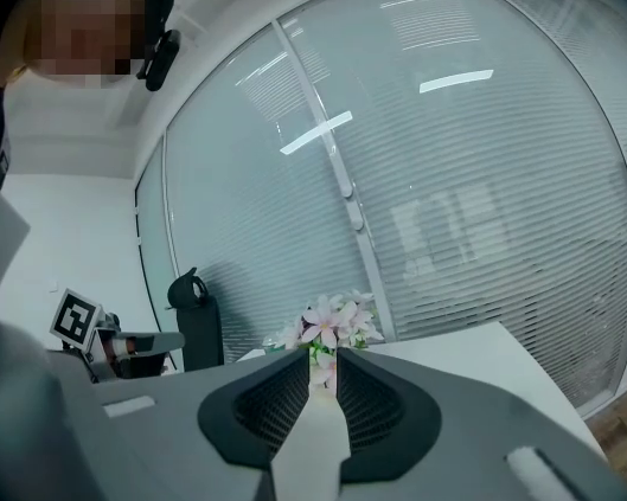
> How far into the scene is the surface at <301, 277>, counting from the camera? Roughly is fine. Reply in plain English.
The camera is separated from the surface at <301, 277> by 23 in.
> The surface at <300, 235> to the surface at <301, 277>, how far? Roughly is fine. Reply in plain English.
The segment joining the surface at <300, 235> and the surface at <301, 277> has a length of 6 in.
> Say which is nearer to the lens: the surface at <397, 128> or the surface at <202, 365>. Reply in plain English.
Between the surface at <397, 128> and the surface at <202, 365>, the one more in the foreground is the surface at <397, 128>.
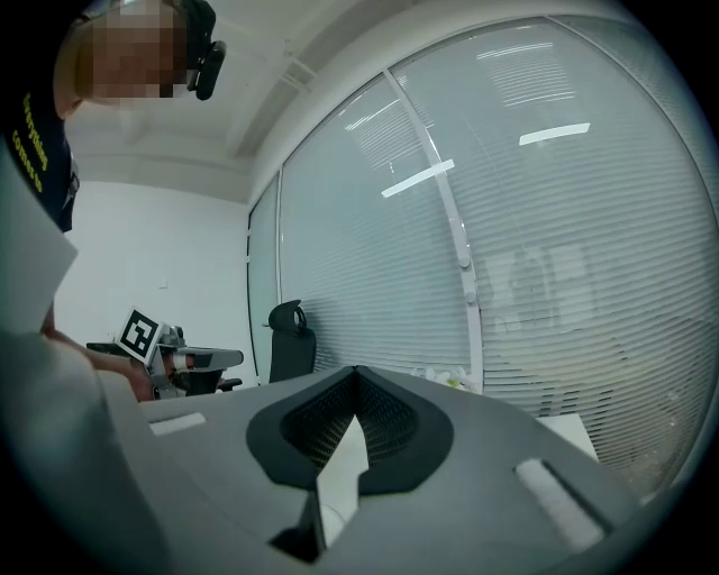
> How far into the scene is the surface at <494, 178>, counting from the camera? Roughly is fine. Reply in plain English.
The camera is separated from the surface at <494, 178> by 14 in.
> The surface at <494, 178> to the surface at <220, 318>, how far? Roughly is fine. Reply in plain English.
The segment joining the surface at <494, 178> and the surface at <220, 318> has a length of 91 in.
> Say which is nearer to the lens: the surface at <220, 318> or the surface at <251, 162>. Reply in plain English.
Between the surface at <220, 318> and the surface at <251, 162>, the one more in the foreground is the surface at <220, 318>.
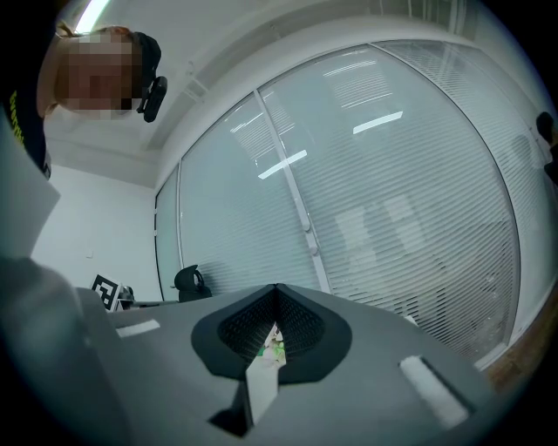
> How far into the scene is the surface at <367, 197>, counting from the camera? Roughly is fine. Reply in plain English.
The camera is separated from the surface at <367, 197> by 17 in.
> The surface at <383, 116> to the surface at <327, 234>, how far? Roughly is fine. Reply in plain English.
The segment joining the surface at <383, 116> and the surface at <327, 234> has a length of 24 in.
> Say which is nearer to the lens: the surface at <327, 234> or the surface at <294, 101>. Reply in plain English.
Between the surface at <327, 234> and the surface at <294, 101>, the one more in the foreground is the surface at <327, 234>.
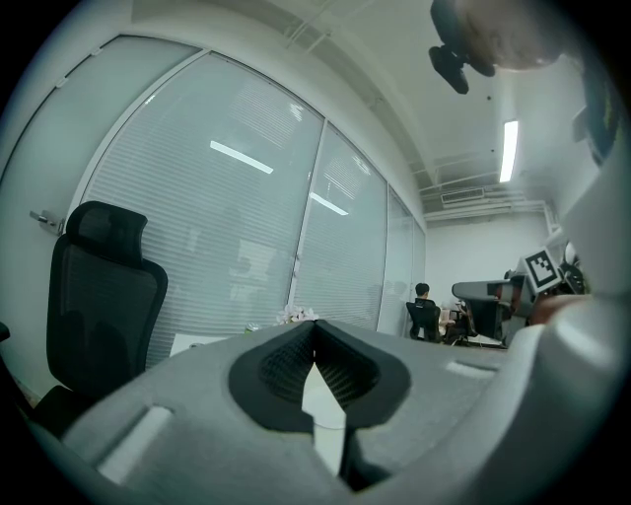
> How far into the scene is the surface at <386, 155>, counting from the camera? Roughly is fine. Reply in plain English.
The camera is separated from the surface at <386, 155> by 71 in.
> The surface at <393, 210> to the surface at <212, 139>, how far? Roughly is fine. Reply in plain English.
The segment joining the surface at <393, 210> and the surface at <212, 139> has a length of 76 in.
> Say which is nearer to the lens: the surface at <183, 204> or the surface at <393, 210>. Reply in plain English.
Between the surface at <183, 204> and the surface at <393, 210>, the one more in the foreground is the surface at <183, 204>.
